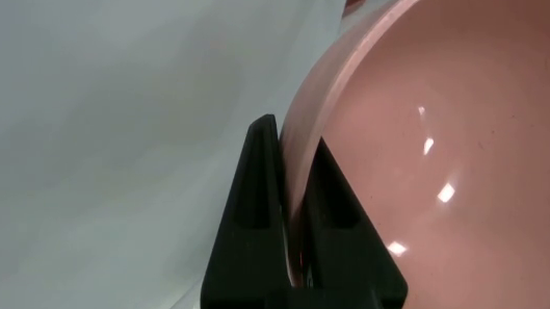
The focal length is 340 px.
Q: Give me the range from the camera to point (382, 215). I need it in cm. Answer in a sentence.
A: Point (382, 215) lies at roughly 16.3 centimeters from the camera.
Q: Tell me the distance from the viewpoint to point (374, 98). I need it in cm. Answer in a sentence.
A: The distance from the camera to point (374, 98) is 14.5 centimeters.
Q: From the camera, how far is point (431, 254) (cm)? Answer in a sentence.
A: The range from the camera to point (431, 254) is 16.5 centimeters.
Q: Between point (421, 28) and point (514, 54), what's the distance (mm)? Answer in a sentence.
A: Measured in 3D, the distance from point (421, 28) to point (514, 54) is 42 millimeters.
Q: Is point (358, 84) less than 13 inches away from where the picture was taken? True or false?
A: True
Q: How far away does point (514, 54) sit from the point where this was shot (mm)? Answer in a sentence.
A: Measured from the camera, point (514, 54) is 137 millimeters away.
